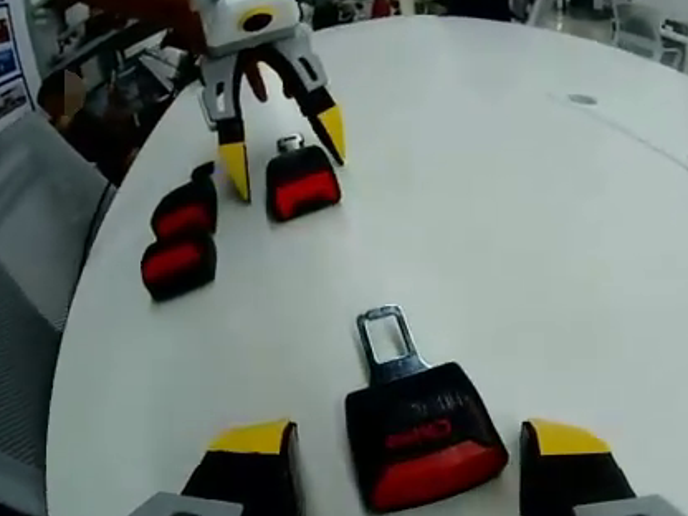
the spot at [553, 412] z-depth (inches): 4.4
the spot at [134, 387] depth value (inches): 6.8
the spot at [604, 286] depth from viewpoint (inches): 5.8
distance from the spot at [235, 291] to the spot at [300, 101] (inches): 6.7
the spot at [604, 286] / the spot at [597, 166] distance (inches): 5.7
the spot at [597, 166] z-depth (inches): 9.0
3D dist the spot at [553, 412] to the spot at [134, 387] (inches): 8.6
